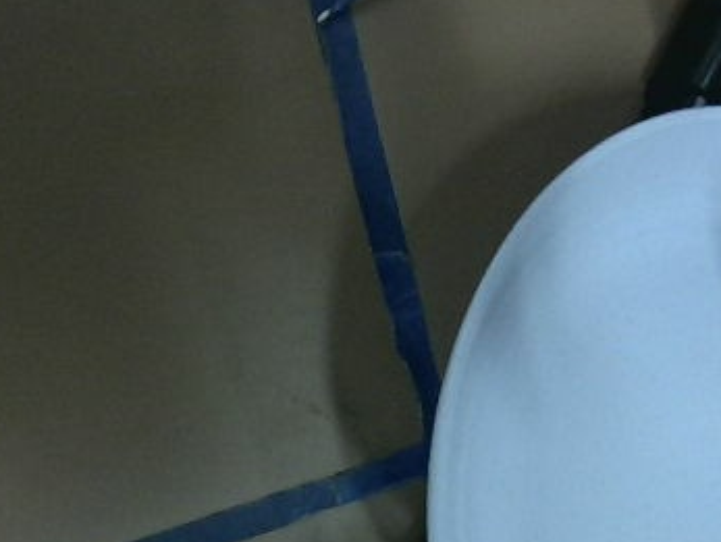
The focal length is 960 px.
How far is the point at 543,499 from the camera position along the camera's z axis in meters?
0.231

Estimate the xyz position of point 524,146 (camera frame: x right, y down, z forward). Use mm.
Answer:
(46, -34, 268)

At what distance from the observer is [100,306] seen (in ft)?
0.805

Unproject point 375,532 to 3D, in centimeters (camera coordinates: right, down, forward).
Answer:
(0.4, 7.4, 26.8)

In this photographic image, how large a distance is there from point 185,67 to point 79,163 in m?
0.035

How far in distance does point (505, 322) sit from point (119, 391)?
10.0cm

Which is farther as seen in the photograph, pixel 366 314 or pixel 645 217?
pixel 366 314

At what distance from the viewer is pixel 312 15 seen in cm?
25.2

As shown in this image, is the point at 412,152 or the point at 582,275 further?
the point at 412,152

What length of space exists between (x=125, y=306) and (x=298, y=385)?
4.8 cm

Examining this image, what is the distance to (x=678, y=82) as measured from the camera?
0.263 meters

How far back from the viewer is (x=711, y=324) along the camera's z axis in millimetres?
254

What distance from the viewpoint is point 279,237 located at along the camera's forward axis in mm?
254

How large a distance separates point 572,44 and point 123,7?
0.117m

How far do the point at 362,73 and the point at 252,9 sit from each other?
3.1 cm

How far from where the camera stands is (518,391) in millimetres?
228

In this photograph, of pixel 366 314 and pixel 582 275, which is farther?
pixel 366 314

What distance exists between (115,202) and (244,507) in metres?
0.086

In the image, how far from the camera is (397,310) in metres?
0.264

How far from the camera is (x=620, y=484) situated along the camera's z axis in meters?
0.243

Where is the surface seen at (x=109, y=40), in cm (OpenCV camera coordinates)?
(-5.9, -5.4, 24.1)
